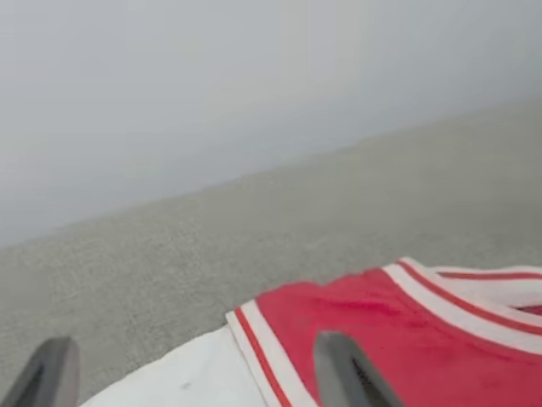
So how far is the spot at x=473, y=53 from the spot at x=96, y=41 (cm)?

33.4

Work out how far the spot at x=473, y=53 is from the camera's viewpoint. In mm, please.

562

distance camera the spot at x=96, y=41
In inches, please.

16.1

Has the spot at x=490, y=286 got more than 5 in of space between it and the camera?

Yes.

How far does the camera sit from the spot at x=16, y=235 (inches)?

17.8

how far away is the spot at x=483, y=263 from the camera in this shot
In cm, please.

33.7

